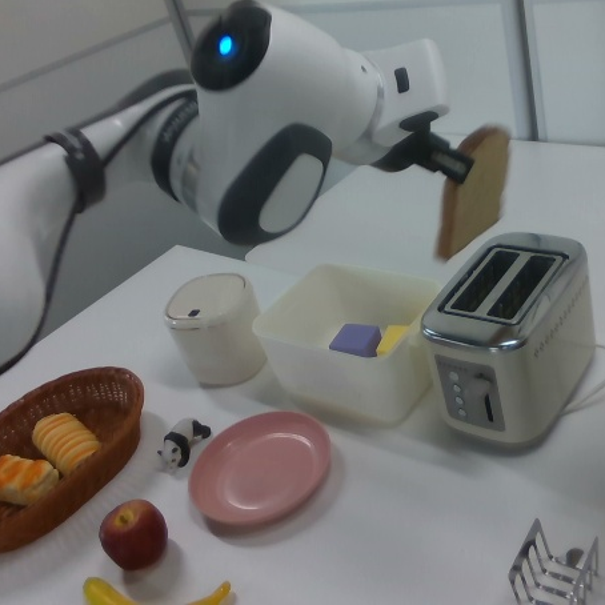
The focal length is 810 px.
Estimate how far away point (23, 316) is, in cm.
51.6
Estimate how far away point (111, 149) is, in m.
0.644
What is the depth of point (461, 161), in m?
0.770
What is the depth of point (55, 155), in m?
0.613
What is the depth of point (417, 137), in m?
0.734
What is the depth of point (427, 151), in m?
0.753
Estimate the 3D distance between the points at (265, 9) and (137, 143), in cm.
16.0
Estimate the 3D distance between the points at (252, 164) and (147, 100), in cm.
12.9
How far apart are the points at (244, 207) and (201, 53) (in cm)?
11.5
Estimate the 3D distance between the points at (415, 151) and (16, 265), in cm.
36.4
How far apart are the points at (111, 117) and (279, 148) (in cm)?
15.6
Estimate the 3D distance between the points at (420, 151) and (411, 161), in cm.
1.3
